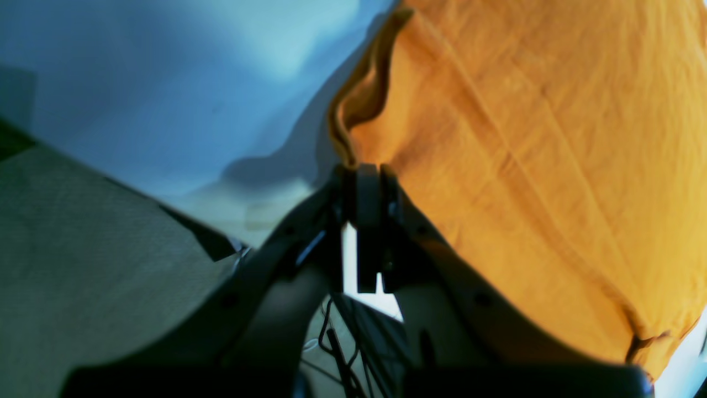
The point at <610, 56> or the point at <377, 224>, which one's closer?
The point at <377, 224>.

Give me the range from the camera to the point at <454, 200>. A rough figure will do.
16 centimetres.

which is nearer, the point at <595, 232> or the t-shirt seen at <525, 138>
The t-shirt seen at <525, 138>.

